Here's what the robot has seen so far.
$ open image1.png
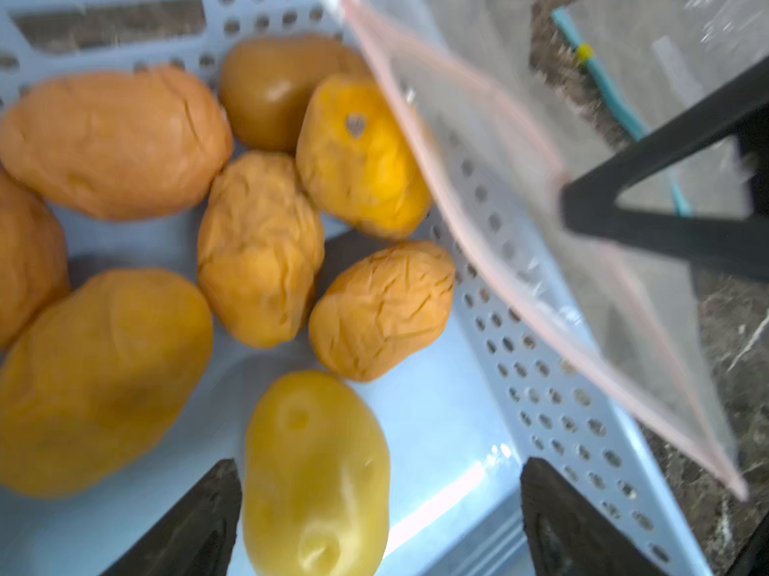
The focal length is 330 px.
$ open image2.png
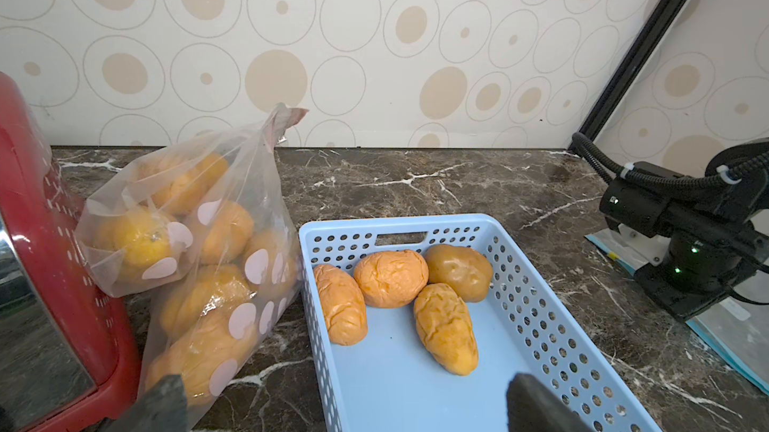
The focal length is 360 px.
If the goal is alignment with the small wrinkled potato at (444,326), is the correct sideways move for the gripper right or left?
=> Right
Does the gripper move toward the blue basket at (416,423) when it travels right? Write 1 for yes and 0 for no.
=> 1
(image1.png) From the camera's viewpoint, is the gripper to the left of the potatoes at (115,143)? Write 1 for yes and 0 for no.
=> 0
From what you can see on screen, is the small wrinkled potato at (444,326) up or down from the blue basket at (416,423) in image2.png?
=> Up
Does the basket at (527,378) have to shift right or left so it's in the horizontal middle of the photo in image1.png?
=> Left
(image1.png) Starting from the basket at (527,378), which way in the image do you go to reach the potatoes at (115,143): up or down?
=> Up
